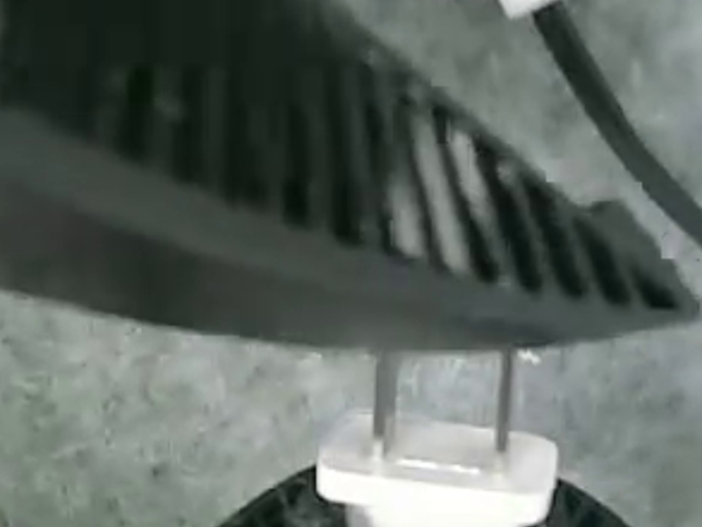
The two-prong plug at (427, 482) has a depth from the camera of 12 centimeters.
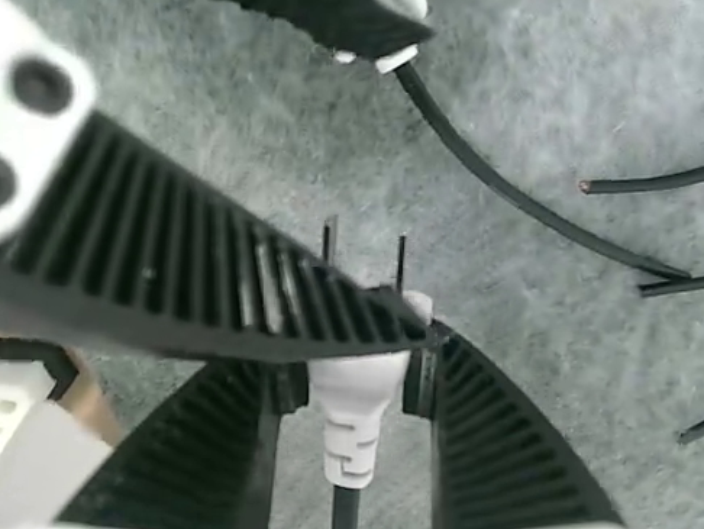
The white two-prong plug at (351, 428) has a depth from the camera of 13 centimeters.
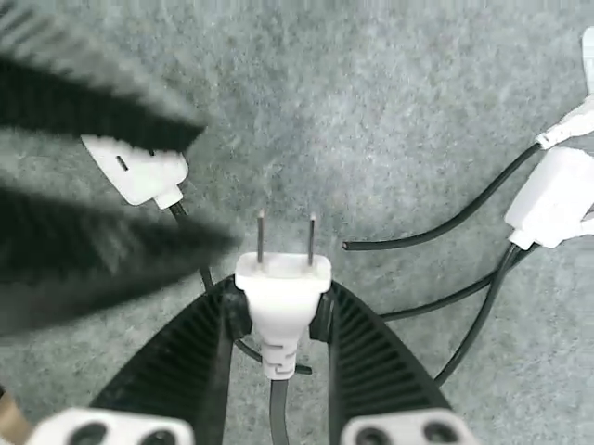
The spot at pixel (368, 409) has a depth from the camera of 8 centimeters.
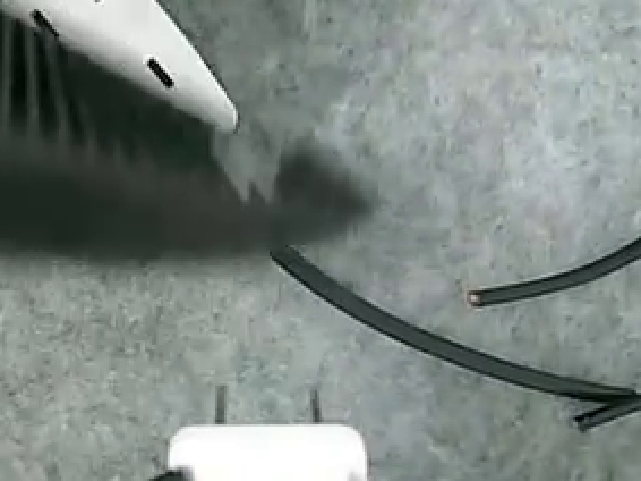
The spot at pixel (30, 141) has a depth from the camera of 10 centimeters.
